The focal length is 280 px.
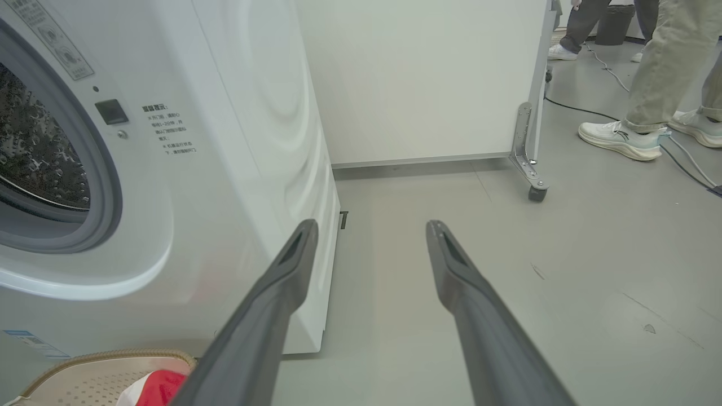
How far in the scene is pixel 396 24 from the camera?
65.5cm

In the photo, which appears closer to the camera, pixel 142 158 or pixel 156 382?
pixel 142 158

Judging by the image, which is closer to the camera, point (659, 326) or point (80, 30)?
point (80, 30)

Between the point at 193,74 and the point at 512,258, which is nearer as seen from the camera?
the point at 193,74

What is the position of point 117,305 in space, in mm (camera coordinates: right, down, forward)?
(-348, 149, 388)

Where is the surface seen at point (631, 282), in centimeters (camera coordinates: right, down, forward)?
(54.2, 16.0, 53.3)

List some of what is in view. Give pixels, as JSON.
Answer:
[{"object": "cable", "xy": [598, 112]}]

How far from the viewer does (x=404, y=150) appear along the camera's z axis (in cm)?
87.4

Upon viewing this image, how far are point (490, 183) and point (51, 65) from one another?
92.7 centimetres

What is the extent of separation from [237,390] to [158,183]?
0.966ft

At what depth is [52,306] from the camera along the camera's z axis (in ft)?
1.30

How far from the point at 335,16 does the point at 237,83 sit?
0.50m

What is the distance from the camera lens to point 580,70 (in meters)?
1.68

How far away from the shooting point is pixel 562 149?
3.208ft

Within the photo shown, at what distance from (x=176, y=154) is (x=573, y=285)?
69.8 centimetres

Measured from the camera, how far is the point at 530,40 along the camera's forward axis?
659 millimetres

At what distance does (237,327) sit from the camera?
62 millimetres

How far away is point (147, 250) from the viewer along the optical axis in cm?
34.2
